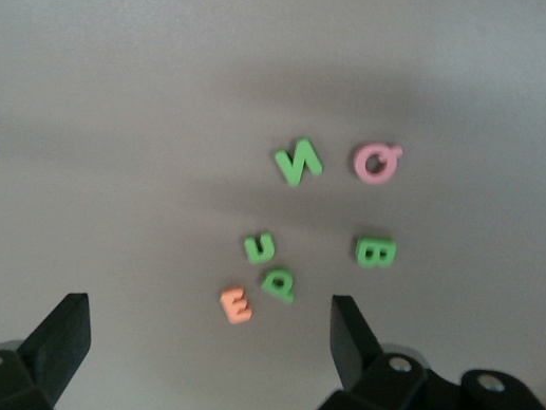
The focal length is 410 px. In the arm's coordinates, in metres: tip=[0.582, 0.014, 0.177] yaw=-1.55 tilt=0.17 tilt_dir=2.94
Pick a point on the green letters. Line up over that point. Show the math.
Green letters: pixel (297, 163)
Where the gripper would land: (231, 181)
Error right in the picture ~ 0.054 m
Error up in the picture ~ 0.017 m
Picture right, in the arm's axes = (cos(yaw), sin(yaw)) = (cos(-1.55), sin(-1.55)) = (0.021, -1.000)
Picture up, in the arm's axes = (-sin(yaw), cos(yaw)) = (1.000, 0.021)
Move = error right * picture right + error up * picture up = 0.054 * (0.021, -1.000) + 0.017 * (1.000, 0.021) = (0.018, -0.054) m
Goal = tip + move = (0.582, 0.014) + (0.018, -0.054) = (0.600, -0.040) m
Length of the move = sqrt(0.018**2 + (-0.054)**2) = 0.057 m
Lined up before moving (within 0.02 m)? 0.057 >= 0.02, so no
